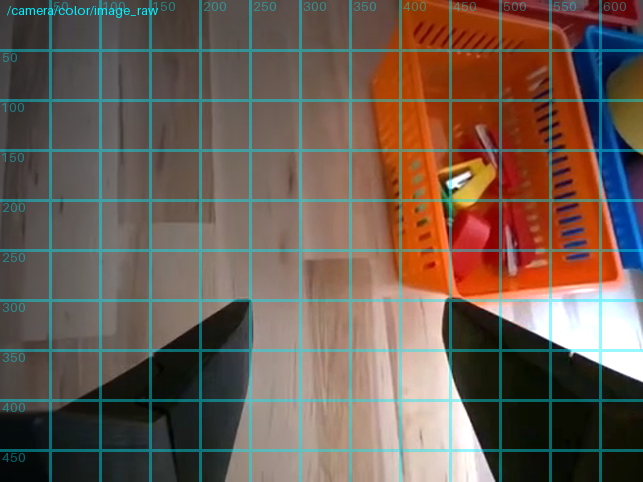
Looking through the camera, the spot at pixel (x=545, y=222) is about 10.1 inches away.
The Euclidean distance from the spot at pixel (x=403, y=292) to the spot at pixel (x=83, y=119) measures 7.2 inches.
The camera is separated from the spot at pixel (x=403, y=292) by 9.5 inches.
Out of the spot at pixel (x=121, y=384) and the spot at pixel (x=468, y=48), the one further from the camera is the spot at pixel (x=468, y=48).
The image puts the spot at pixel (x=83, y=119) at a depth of 7.7 inches.
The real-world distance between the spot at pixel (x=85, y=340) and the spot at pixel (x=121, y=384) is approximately 5.3 inches.
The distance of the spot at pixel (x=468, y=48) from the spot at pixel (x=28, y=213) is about 9.6 inches.
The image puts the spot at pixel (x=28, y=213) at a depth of 7.1 inches.
